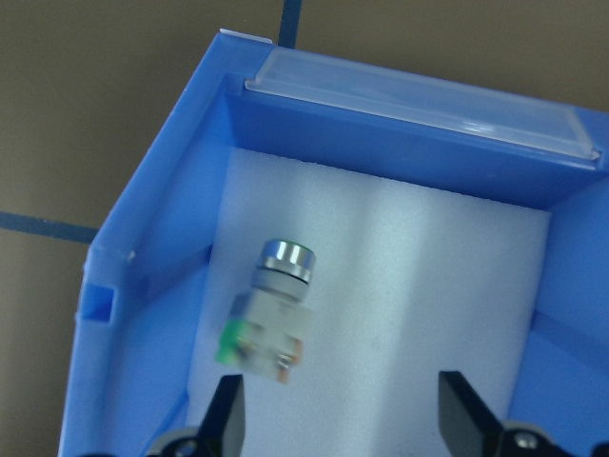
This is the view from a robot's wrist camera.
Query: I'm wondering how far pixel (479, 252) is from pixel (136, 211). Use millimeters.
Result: around 190 mm
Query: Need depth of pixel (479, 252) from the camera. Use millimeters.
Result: around 254 mm
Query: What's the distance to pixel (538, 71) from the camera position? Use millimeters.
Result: around 256 mm
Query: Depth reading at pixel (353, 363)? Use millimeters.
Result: around 255 mm
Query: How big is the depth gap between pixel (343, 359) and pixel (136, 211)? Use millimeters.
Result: around 108 mm
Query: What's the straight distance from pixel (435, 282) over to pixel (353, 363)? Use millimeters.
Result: around 67 mm
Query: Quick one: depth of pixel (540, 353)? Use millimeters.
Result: around 243 mm
